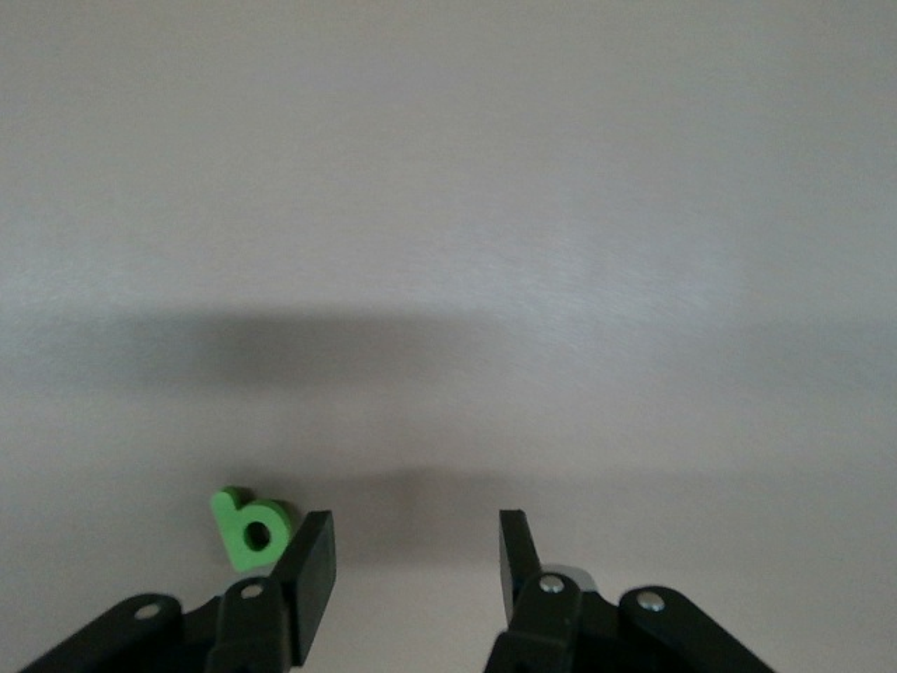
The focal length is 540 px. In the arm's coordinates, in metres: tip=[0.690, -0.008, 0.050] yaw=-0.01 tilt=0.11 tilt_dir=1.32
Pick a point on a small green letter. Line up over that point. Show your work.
Small green letter: at (257, 529)
Spot straight below the gripper: (419, 486)
Offset right in the image: about -0.065 m
Offset up in the image: about -0.016 m
Image right, in the arm's axes = (cos(yaw), sin(yaw)) = (cos(-0.01), sin(-0.01)) = (1.000, -0.010)
Image up, in the arm's axes = (-sin(yaw), cos(yaw)) = (0.010, 1.000)
Move = offset right * image right + offset up * image up = -0.065 * (1.000, -0.010) + (-0.016) * (0.010, 1.000) = (-0.065, -0.015) m
Target = tip + move = (0.690, -0.008) + (-0.065, -0.015) = (0.625, -0.023) m
Distance to move = sqrt((-0.065)^2 + (-0.015)^2) = 0.067 m
Lined up already (within 0.02 m)? 0.067 >= 0.02, so no
